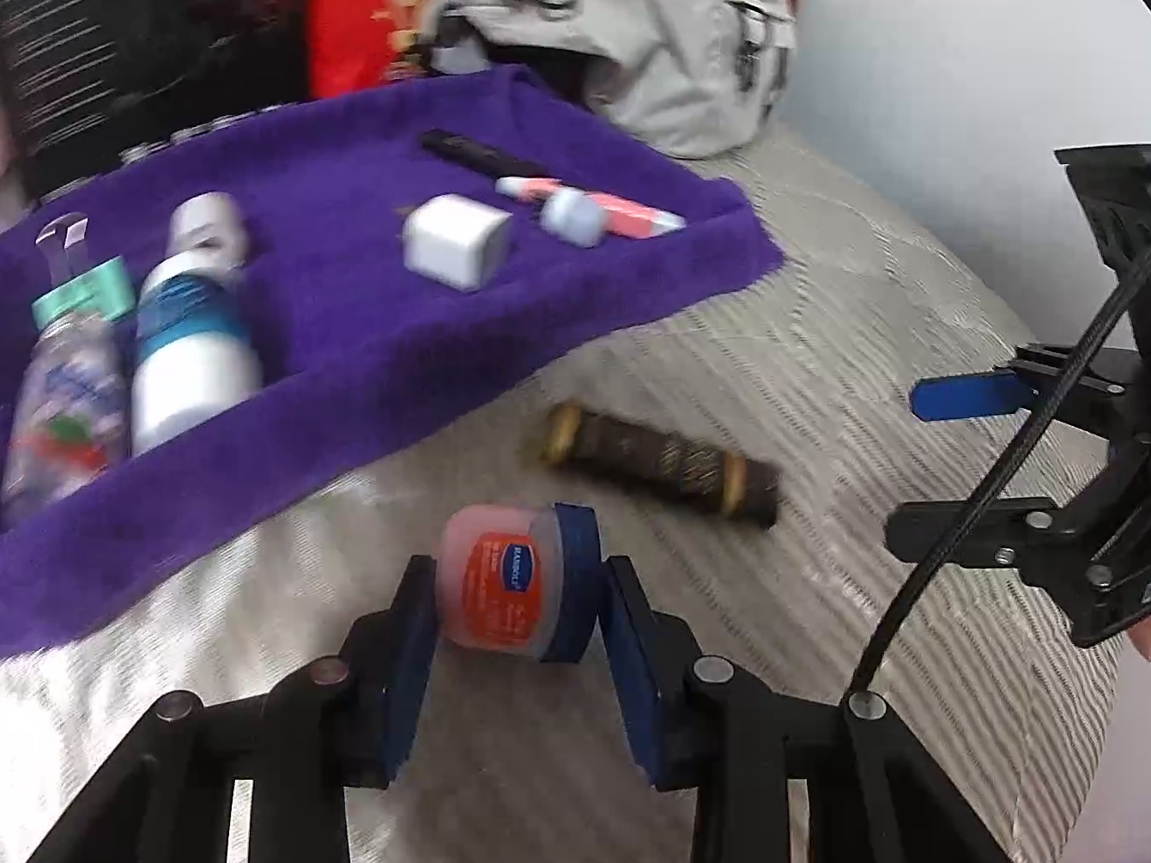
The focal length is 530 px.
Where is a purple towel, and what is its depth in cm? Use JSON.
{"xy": [372, 354], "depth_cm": 13.1}
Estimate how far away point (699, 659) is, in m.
0.08
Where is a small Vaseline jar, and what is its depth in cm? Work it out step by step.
Location: (519, 574)
Endpoints: (437, 582), (602, 582)
Span in the image = 602 − 437 = 165 px
True span ≈ 3.6 cm
Depth = focal length × true span ÷ span in the image = 530 × 3.6 ÷ 165 = 11.6 cm
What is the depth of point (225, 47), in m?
0.22
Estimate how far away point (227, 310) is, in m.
0.14
